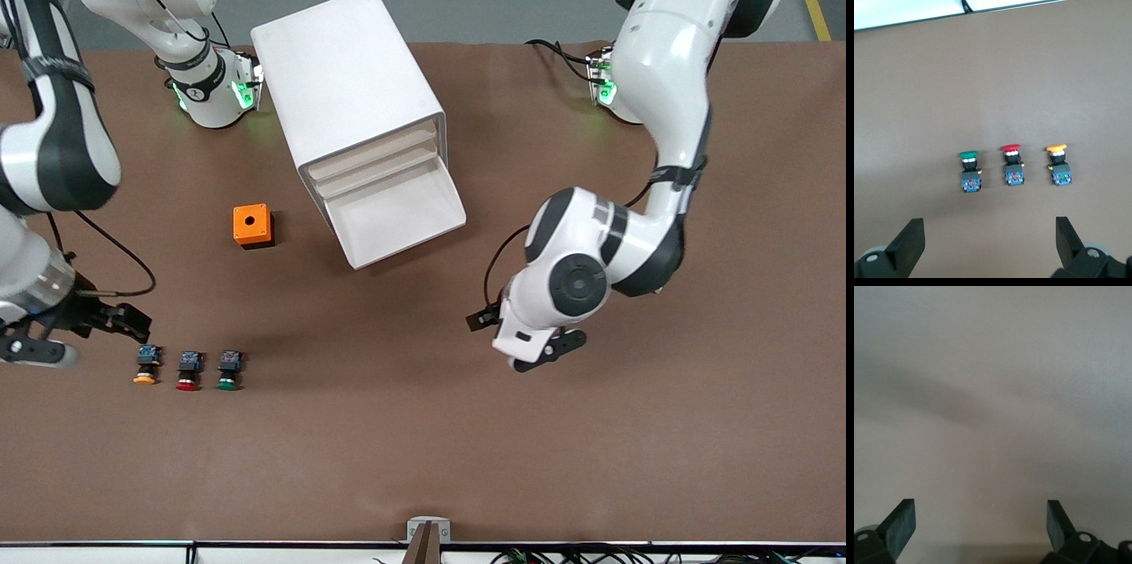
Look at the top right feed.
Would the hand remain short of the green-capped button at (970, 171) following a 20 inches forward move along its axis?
Nope

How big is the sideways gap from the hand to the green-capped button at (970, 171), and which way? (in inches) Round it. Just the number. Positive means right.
-2

